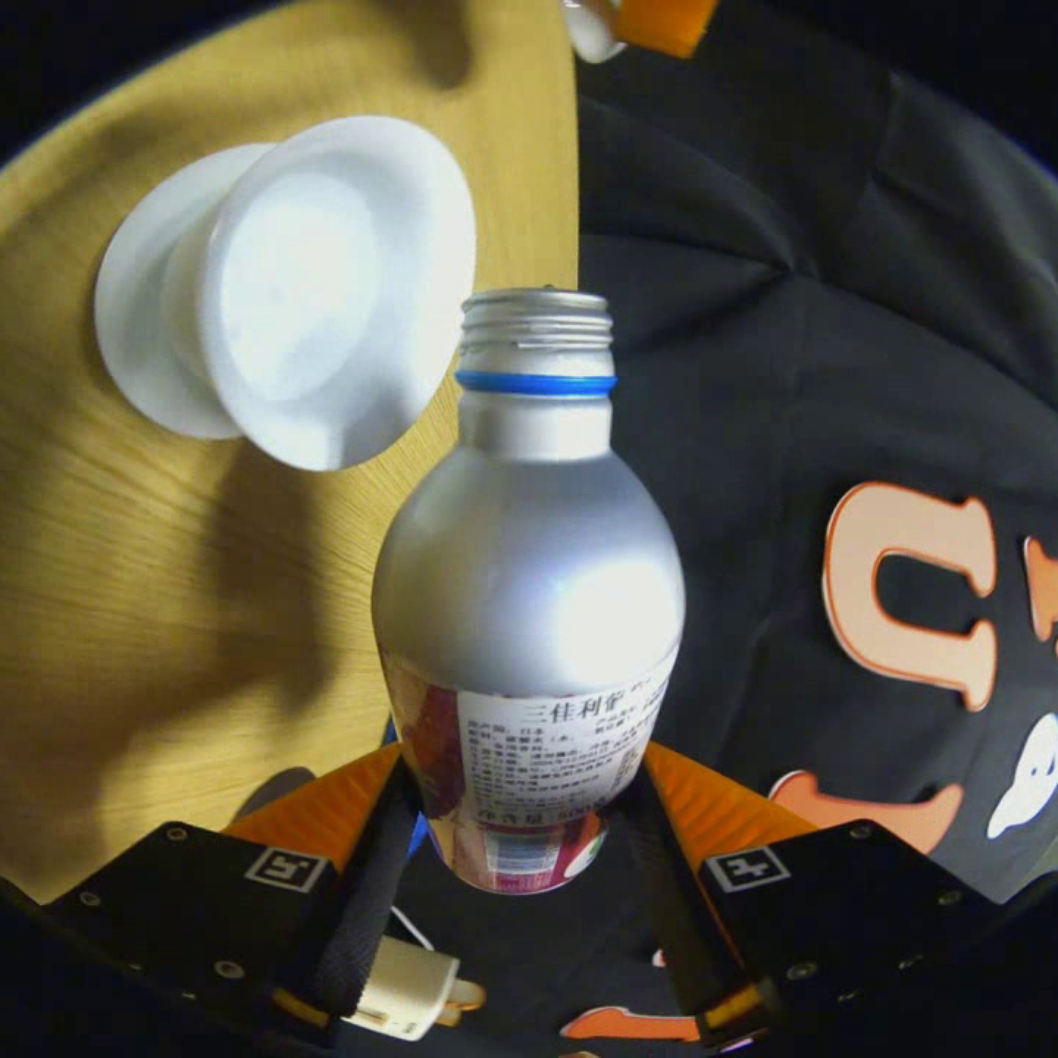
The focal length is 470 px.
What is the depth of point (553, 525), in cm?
7.4
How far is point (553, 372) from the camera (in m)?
0.07
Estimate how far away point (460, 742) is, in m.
0.08
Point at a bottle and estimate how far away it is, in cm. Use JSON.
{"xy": [528, 570], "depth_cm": 7.3}
